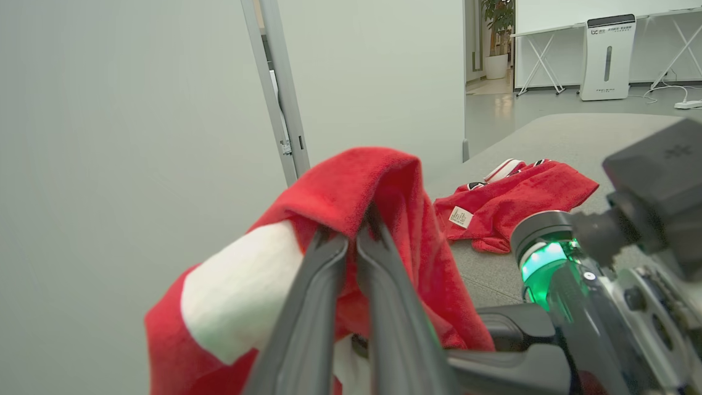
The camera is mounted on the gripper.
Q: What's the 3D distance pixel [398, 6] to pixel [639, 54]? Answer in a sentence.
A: The direct distance between pixel [398, 6] and pixel [639, 54] works out to 3.31m.
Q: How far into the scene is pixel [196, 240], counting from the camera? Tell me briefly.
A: Judging by eye, pixel [196, 240] is 0.61m from the camera.
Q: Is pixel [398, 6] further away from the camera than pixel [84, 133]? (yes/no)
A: Yes
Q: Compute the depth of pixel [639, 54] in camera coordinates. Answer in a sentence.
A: From where the picture was taken, pixel [639, 54] is about 2.80m away.
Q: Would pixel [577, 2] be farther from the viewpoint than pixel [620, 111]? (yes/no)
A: Yes
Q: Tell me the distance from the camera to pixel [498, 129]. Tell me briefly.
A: The z-distance from the camera to pixel [498, 129] is 2.46m.
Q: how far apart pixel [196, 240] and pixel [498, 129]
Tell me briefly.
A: A string stretched from pixel [196, 240] to pixel [498, 129] would measure 2.46m.
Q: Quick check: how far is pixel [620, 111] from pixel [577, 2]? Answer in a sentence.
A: In the real scene, pixel [620, 111] and pixel [577, 2] are separated by 1.29m, point to point.
